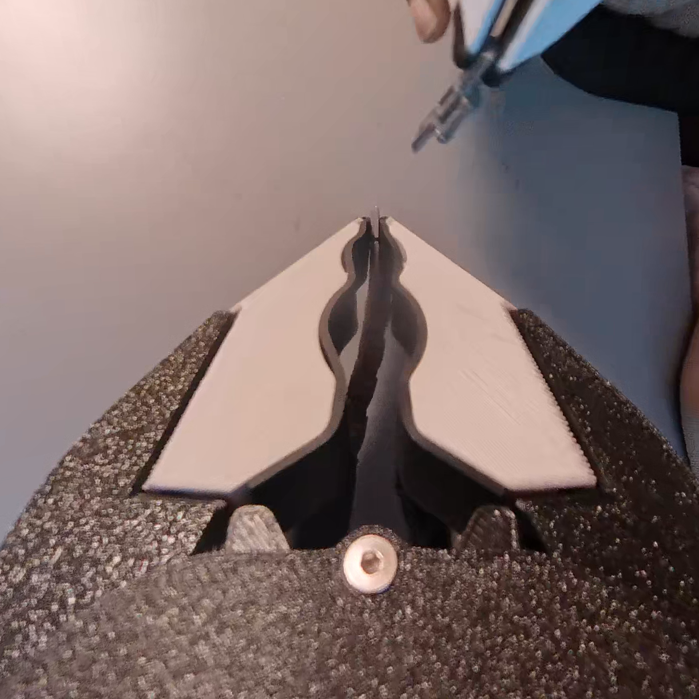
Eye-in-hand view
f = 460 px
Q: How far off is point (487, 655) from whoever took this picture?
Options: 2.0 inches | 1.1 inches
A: 2.0 inches
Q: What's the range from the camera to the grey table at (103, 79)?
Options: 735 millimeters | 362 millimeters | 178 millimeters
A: 178 millimeters
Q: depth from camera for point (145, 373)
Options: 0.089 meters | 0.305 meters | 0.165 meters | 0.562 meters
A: 0.165 meters
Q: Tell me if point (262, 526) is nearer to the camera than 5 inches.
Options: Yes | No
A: Yes
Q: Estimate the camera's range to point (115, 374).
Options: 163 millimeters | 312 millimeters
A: 163 millimeters
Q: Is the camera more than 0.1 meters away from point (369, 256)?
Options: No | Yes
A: Yes
